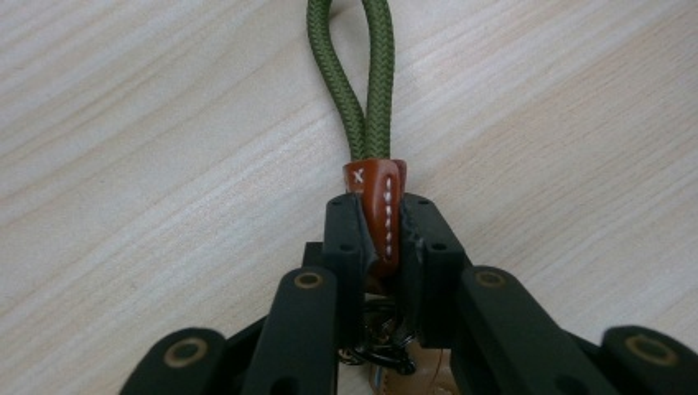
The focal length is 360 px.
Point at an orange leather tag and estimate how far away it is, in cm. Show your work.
Location: (374, 176)
Edge pixels: (375, 158), (375, 277)
Apparent size = 277 − 158 = 119 px
Actual size ≈ 3.0 cm
Depth = focal length × actual size ÷ apparent size = 360 × 3.0 ÷ 119 = 9.1 cm
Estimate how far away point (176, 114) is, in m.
0.122
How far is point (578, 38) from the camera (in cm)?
12.4
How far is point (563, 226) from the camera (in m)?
0.119
